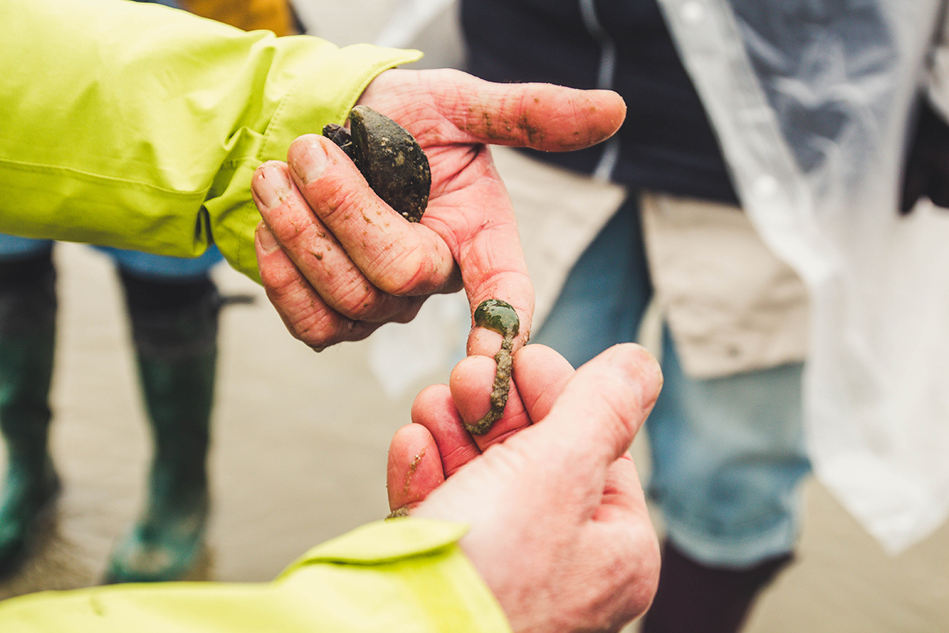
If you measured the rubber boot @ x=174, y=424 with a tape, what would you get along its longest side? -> 34.0 centimeters
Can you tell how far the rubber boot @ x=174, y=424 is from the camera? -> 100.9 centimeters
